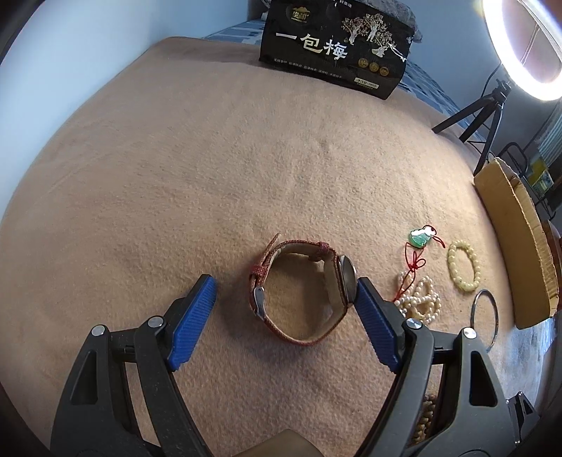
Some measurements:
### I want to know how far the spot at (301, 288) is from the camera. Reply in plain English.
The depth is 12.4 centimeters.

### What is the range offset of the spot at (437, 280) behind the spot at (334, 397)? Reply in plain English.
It's 5.1 centimeters farther away.

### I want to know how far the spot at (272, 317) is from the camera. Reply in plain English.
11.3 centimeters or so.

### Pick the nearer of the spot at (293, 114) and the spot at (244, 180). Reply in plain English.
The spot at (244, 180).

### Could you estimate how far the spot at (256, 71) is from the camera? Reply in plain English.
25.9 centimeters from the camera.

